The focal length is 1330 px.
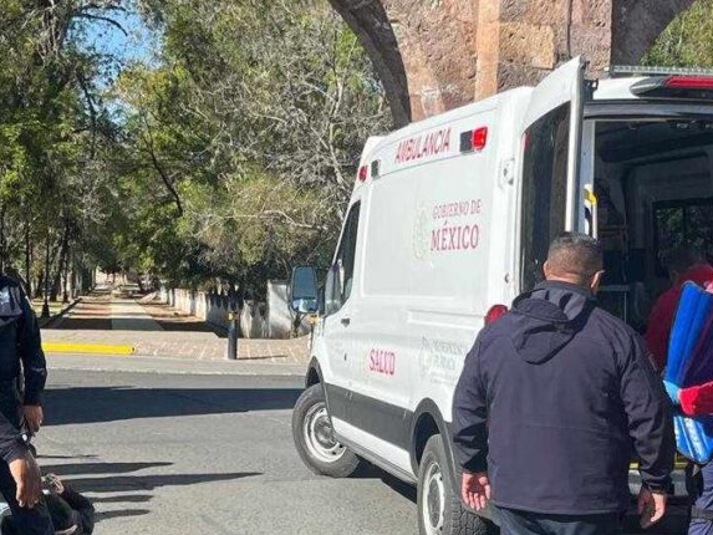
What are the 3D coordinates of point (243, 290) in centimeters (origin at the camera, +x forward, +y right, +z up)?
(3545, -300, -61)

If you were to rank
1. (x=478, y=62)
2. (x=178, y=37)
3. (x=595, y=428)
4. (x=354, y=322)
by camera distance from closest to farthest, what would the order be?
(x=595, y=428) < (x=354, y=322) < (x=478, y=62) < (x=178, y=37)

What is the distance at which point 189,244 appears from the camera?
37234 millimetres

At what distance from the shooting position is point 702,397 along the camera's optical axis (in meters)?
5.26

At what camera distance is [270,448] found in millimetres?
11832

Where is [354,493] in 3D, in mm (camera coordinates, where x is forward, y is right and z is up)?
(9594, -18, -1633)

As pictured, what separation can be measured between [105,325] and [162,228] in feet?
11.0

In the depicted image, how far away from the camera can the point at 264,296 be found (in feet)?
115

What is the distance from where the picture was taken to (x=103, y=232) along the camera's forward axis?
39785mm

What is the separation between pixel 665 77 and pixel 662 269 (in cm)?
251

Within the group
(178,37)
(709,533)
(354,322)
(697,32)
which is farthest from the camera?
(178,37)

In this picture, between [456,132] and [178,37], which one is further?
[178,37]

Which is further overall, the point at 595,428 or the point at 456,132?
the point at 456,132

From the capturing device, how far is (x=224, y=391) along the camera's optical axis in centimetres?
1774

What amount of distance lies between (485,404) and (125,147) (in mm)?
30099

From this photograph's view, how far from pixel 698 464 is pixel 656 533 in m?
0.48

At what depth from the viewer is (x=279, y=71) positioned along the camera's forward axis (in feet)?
90.6

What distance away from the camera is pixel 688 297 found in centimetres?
577

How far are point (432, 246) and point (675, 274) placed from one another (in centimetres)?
145

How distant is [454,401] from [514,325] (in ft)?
1.19

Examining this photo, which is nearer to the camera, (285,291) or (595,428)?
(595,428)

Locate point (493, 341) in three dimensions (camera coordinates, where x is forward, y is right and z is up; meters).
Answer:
(4.82, 0.50, -0.27)

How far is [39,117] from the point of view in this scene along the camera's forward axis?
27.2m
